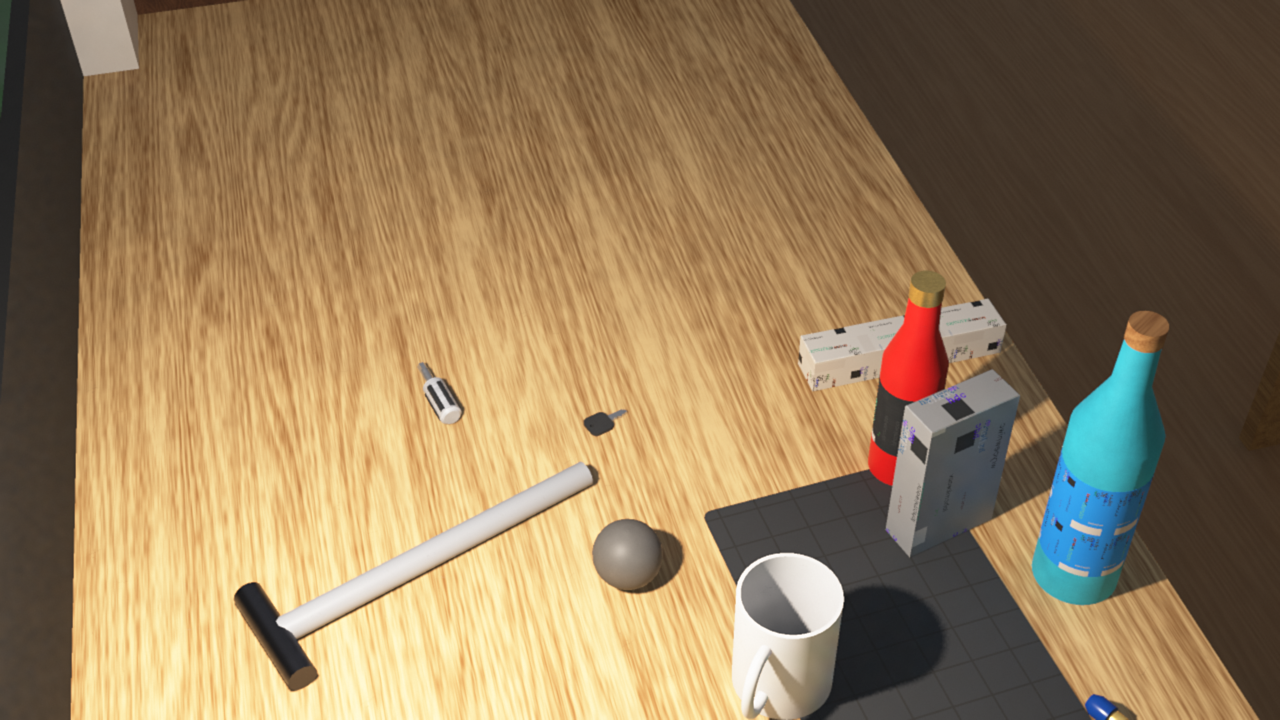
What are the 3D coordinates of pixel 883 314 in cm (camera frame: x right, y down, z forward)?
(26.2, -4.9, 161.4)

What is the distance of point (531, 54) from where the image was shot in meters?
2.00

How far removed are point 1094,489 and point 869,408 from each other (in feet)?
1.04

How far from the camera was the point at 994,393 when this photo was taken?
129.0 centimetres

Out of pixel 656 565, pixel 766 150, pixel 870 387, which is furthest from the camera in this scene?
pixel 766 150

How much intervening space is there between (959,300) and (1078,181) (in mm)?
1723

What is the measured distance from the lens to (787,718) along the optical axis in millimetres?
1244

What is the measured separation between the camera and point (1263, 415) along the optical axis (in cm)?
257.3

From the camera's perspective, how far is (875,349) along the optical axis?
151.5 cm

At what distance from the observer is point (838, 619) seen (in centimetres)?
118.8

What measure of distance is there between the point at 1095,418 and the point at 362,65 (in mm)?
1155

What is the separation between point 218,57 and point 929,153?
176.4 centimetres

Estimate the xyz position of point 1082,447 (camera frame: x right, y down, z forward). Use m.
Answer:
(0.359, 0.071, 1.217)

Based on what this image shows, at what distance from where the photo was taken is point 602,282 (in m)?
1.66

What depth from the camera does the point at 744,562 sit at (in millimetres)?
1367

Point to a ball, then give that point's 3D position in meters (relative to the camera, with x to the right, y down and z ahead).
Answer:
(627, 554), at (-0.011, 0.169, 1.304)

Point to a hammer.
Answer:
[389, 575]

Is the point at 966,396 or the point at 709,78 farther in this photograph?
the point at 709,78
